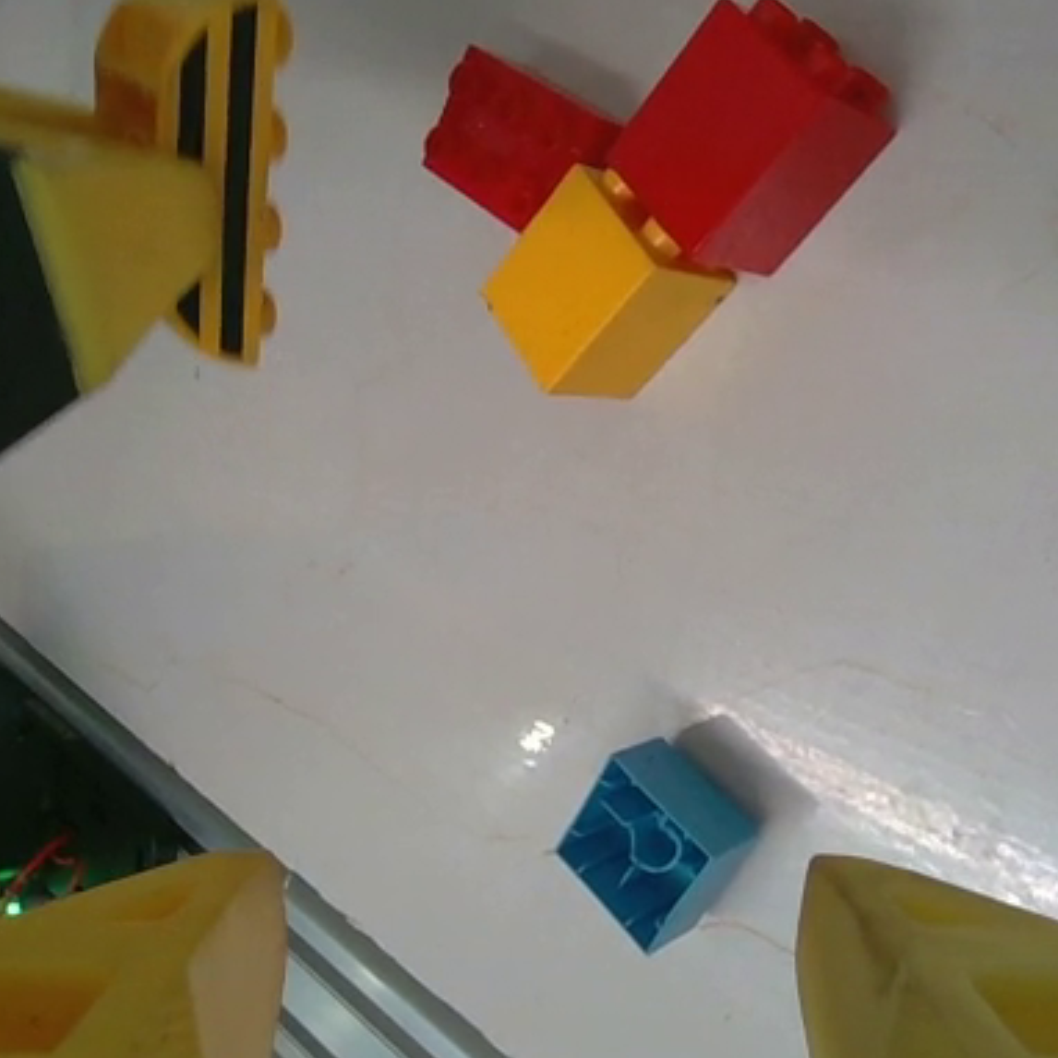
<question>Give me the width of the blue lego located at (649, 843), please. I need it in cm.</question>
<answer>It measures about 3.6 cm.</answer>
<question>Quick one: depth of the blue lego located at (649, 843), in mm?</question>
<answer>The camera is 248 mm from the blue lego located at (649, 843).</answer>
